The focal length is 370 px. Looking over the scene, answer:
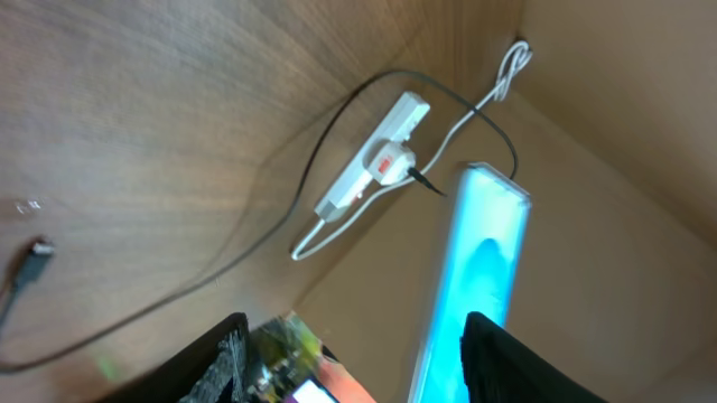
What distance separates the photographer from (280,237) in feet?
1.63

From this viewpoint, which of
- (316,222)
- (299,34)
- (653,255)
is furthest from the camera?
(653,255)

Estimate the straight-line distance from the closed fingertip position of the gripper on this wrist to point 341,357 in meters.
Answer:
0.94

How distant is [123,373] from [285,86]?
0.42 m

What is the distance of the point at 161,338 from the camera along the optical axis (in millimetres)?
452

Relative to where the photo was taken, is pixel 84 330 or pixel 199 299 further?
pixel 199 299

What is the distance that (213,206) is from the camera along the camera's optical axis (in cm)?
31.1

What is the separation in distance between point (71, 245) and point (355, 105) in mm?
258

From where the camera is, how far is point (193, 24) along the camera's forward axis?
0.17 m

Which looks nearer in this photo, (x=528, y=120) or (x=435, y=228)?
(x=528, y=120)

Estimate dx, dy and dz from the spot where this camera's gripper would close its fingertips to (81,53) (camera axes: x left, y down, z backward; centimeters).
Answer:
(11.4, -9.6, -5.4)

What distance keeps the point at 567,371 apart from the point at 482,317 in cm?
89.5

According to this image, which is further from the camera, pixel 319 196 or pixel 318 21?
pixel 319 196

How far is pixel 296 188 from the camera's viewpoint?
0.41 metres

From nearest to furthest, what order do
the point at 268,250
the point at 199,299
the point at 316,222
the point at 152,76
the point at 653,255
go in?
the point at 152,76, the point at 199,299, the point at 268,250, the point at 316,222, the point at 653,255

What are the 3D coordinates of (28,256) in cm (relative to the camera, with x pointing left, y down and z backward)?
(18.9, 3.1, -20.6)

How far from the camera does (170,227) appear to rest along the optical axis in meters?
0.29

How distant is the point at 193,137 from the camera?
9.16 inches

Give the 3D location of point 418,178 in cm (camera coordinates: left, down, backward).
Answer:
(-7.5, -3.1, -46.2)

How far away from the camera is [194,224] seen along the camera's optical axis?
0.31 metres

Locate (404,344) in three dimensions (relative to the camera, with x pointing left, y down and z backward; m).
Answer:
(-0.113, 0.350, -0.897)

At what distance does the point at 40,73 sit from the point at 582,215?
2.842 feet

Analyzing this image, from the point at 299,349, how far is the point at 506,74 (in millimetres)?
2355

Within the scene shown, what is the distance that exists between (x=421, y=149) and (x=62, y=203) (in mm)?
584

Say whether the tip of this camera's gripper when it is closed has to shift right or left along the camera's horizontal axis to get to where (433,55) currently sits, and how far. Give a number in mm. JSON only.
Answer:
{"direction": "right", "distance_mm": 84}

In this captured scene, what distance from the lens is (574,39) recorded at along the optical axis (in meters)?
0.49

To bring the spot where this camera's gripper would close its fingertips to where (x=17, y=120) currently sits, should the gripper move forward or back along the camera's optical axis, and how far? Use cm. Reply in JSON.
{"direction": "forward", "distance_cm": 5.5}
